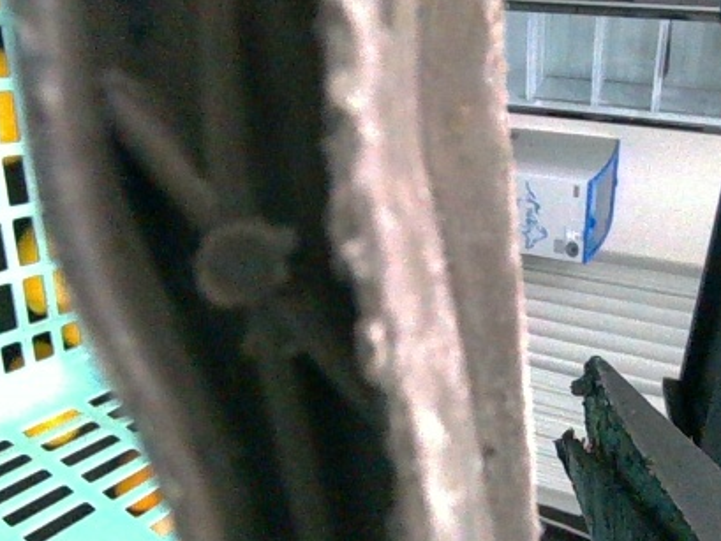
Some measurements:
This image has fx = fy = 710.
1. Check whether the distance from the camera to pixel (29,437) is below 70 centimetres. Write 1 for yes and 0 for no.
1
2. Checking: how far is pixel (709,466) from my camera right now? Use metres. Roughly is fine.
0.08 metres.
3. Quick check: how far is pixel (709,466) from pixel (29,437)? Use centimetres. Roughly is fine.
31 centimetres.
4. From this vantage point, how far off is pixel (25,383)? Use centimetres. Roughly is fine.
33 centimetres.
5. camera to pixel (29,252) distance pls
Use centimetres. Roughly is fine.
32 centimetres.
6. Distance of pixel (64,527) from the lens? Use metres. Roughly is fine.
0.29 metres.
